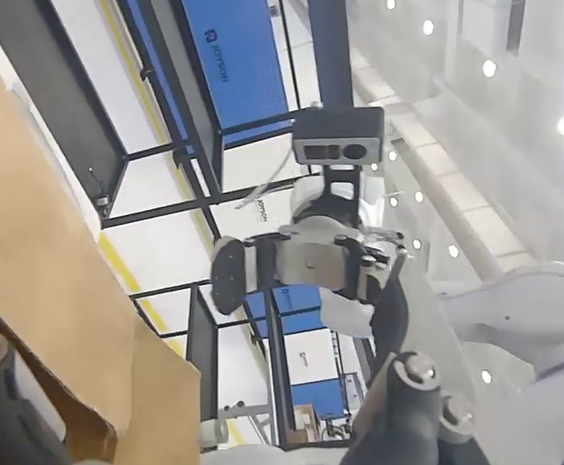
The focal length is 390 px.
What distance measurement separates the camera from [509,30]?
494.2cm

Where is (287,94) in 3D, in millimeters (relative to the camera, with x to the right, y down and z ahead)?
(40, -1108, 3221)

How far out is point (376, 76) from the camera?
5.982m

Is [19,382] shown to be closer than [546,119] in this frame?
Yes

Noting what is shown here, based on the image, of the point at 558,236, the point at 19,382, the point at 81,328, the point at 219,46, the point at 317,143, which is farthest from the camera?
the point at 558,236

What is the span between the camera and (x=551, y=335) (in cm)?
49.8

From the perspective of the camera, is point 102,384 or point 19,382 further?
point 102,384

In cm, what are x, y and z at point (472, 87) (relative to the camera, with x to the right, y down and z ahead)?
(242.3, -186.3, 549.4)

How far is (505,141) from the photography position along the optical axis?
529.8 centimetres

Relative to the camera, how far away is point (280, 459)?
508 mm

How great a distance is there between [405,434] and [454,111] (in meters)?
6.248

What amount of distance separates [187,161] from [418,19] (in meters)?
4.220

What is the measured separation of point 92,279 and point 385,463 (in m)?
0.255

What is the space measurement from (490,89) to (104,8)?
4715 millimetres

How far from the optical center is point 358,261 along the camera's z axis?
0.975 ft

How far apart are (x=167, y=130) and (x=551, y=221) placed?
4323 mm

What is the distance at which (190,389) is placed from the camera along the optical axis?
38.8 cm

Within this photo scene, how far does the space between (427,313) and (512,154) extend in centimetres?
585.9

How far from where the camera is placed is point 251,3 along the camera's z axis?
2633mm

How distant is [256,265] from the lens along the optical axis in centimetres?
31.9

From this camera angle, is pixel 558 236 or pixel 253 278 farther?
pixel 558 236

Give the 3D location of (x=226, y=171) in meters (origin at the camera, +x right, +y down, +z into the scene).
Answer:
(-0.468, -0.523, 3.336)

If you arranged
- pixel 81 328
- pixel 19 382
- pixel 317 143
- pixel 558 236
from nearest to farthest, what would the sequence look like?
pixel 19 382 → pixel 81 328 → pixel 317 143 → pixel 558 236
